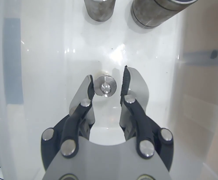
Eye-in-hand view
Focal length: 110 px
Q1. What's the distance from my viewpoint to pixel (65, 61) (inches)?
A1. About 5.8 in from the camera.

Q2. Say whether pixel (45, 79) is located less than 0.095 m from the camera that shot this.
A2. no

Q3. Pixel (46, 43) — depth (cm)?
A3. Its depth is about 14.0 cm.

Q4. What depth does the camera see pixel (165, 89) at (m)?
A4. It's roughly 0.166 m from the lens.

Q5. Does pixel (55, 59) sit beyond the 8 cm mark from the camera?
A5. yes

